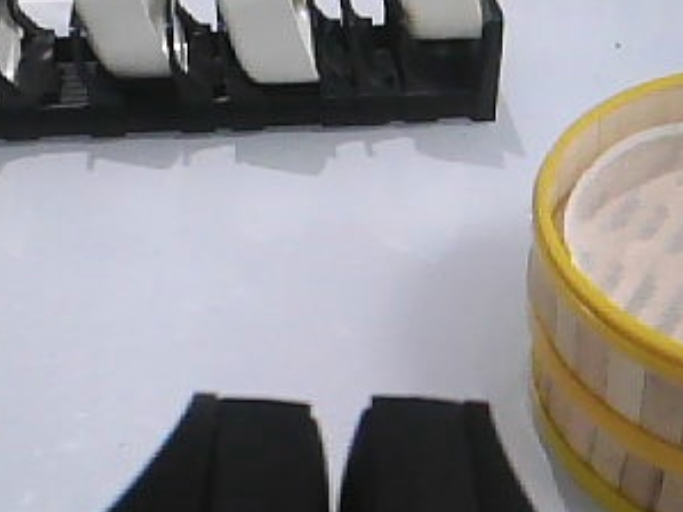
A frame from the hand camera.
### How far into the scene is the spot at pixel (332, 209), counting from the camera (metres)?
0.691m

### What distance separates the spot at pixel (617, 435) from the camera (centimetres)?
47.2cm

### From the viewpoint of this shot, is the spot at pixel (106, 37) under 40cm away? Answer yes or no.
No

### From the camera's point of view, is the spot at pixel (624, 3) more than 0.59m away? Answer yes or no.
Yes

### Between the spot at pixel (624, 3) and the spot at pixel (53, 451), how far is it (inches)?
23.6in

